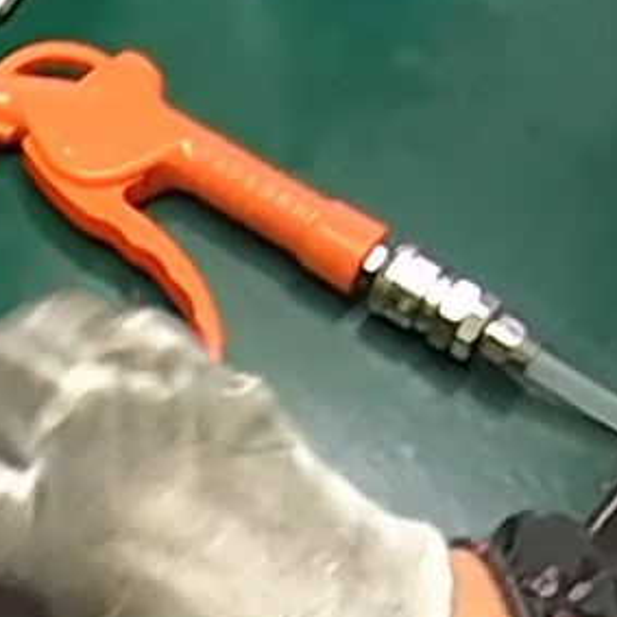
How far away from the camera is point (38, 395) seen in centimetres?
29.9

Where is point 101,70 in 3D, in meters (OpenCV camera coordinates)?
(-0.068, -0.078, 0.475)

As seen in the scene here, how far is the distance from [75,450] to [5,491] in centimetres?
1.6

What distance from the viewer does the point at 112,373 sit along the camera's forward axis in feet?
1.005

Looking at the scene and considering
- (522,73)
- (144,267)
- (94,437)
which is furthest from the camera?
(522,73)

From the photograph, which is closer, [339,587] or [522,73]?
[339,587]

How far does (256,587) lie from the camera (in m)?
0.292

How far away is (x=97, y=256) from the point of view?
45.1 cm

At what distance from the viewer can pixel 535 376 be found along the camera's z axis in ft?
1.441

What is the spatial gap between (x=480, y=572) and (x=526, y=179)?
20.9cm

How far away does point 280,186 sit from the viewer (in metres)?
0.456

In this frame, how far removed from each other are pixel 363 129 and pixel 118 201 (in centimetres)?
10.2

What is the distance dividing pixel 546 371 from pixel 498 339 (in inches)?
0.65

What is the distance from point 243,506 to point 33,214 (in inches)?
7.45

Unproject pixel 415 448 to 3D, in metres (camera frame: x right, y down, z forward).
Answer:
(0.031, 0.041, 0.434)

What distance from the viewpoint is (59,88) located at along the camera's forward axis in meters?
0.462

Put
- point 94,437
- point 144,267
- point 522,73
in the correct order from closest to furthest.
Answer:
1. point 94,437
2. point 144,267
3. point 522,73

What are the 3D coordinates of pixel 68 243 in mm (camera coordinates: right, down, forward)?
(-75, -20, 454)

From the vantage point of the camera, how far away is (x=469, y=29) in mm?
541

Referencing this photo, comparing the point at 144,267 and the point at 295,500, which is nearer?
the point at 295,500

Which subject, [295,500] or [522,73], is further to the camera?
[522,73]

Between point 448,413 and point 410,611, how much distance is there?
142mm

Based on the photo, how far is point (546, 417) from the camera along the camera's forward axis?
44.3 cm
